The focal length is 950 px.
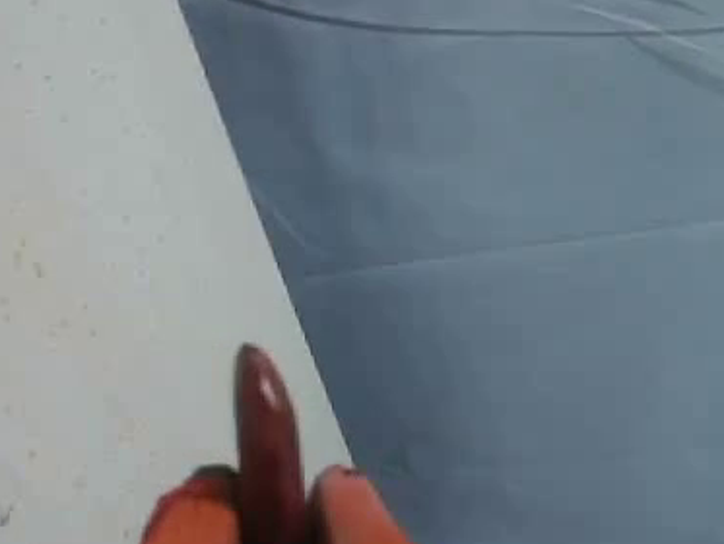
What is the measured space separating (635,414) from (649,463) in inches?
2.42

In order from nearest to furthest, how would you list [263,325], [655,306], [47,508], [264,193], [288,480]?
[288,480] → [47,508] → [263,325] → [264,193] → [655,306]

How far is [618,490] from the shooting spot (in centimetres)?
81.5

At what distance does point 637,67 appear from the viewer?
544 millimetres

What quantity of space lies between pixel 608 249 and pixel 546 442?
0.205 meters

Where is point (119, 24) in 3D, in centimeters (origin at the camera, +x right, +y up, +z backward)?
(-8.0, 8.1, -30.9)

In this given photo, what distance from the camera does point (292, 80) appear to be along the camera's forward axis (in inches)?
21.75

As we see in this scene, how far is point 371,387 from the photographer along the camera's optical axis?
742 mm

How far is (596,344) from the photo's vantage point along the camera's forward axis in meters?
0.697

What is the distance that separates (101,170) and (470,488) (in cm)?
61.0

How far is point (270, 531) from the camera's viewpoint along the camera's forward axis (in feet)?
0.331

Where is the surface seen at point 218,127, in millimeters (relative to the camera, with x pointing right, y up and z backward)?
(-61, 62, -405)

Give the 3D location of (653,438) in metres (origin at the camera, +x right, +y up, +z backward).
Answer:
(0.223, -0.128, -0.765)

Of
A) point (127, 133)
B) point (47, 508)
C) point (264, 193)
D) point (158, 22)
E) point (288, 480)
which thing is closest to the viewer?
point (288, 480)

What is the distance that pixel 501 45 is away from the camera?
1.760 feet

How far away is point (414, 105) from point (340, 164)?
2.39 inches

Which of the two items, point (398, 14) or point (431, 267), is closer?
point (398, 14)

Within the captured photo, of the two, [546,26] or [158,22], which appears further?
[546,26]

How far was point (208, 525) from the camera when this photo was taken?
0.097 meters

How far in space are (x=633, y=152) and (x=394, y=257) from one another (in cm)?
16.2

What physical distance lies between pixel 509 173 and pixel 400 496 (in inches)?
14.16

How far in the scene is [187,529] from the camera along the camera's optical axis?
9.6 centimetres

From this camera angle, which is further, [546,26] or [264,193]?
[264,193]
